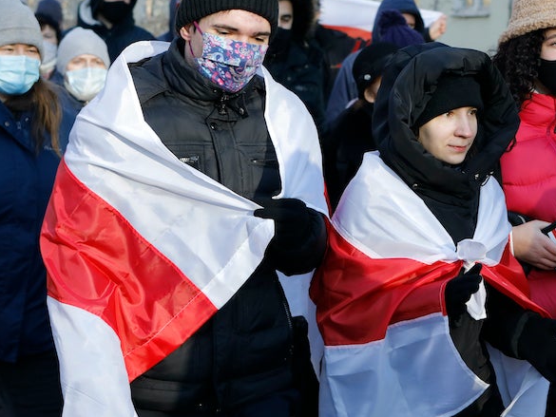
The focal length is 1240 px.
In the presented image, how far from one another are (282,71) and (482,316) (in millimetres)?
4551

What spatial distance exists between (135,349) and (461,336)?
40.9 inches

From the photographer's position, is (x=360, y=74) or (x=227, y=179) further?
(x=360, y=74)

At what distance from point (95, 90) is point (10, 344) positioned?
3.19 meters

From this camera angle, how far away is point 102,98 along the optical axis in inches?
155

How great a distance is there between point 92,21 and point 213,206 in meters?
5.86

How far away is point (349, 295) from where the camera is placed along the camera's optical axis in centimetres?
399

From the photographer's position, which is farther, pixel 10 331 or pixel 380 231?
pixel 10 331

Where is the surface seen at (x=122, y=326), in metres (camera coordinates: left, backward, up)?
(0.48, -3.81, -0.36)

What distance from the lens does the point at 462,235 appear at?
4.04m

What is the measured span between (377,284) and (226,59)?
856 millimetres

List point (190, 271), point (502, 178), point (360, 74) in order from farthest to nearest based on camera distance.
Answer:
point (360, 74)
point (502, 178)
point (190, 271)

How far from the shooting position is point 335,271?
404 cm

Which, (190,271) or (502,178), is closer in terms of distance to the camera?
(190,271)

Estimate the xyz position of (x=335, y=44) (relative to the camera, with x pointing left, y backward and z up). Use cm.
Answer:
(-45, -968, 128)

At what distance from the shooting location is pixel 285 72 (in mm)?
8263

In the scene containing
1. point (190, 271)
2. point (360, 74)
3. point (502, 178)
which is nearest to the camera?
point (190, 271)

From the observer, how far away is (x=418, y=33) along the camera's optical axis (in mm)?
7798

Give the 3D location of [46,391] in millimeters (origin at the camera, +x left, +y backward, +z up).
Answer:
(945, -5092, -748)

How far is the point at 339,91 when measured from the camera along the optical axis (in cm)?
801

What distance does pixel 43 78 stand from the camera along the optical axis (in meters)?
5.67

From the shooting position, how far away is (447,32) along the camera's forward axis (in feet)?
64.7

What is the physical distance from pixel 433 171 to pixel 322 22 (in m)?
8.42
